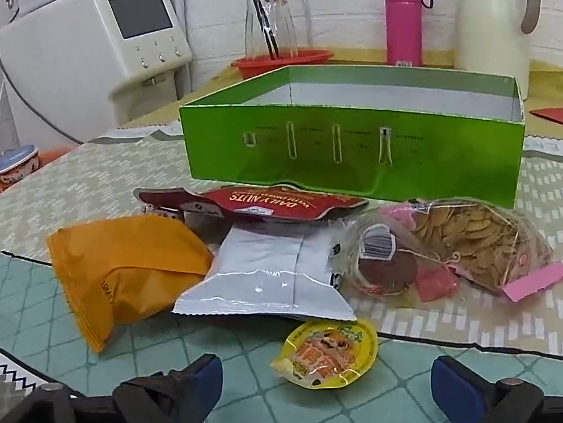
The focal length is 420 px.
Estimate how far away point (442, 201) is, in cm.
21.5
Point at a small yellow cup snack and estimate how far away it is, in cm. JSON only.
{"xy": [326, 352], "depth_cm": 16.8}
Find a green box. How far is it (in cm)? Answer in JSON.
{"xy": [355, 158], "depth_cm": 30.0}
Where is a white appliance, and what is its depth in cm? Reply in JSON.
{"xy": [122, 39], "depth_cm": 65.3}
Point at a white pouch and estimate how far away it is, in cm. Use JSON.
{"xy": [270, 277], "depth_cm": 18.9}
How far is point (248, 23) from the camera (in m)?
0.659
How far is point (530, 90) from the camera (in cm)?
65.6
